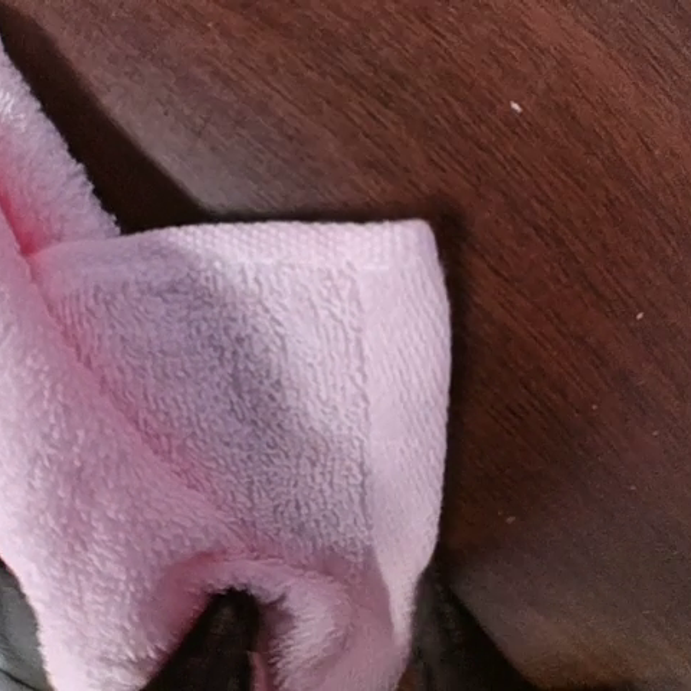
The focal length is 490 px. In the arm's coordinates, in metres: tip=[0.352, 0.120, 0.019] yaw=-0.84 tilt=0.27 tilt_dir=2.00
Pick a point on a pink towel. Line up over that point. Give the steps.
Pink towel: pixel (170, 416)
Spot straight below the gripper: (334, 604)
Offset right in the image: about -0.028 m
Offset up in the image: about 0.044 m
Image right, in the arm's axes = (cos(yaw), sin(yaw)) = (cos(-0.84), sin(-0.84)) = (0.667, -0.745)
Image up, in the arm's axes = (-sin(yaw), cos(yaw)) = (0.745, 0.667)
Move = offset right * image right + offset up * image up = -0.028 * (0.667, -0.745) + 0.044 * (0.745, 0.667) = (0.014, 0.050) m
Goal = tip + move = (0.352, 0.120) + (0.014, 0.050) = (0.366, 0.170) m
Distance to move = sqrt(0.014^2 + 0.050^2) = 0.052 m
Lined up already (within 0.02 m)? 0.052 >= 0.02, so no
